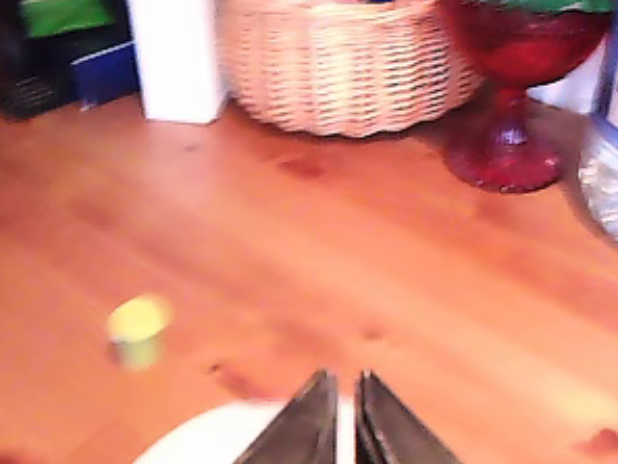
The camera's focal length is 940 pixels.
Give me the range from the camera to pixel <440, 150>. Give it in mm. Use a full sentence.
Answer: Pixel <440, 150> sits 755 mm from the camera.
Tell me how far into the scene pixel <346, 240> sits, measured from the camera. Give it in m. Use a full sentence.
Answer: From where the picture was taken, pixel <346, 240> is about 0.660 m away.
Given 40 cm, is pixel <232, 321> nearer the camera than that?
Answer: nope
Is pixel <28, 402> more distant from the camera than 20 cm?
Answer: yep
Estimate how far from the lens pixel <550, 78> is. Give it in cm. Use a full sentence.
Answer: From the lens, pixel <550, 78> is about 65.6 cm away.
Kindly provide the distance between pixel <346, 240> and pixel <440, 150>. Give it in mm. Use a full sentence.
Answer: Going straight from pixel <346, 240> to pixel <440, 150> covers 142 mm.
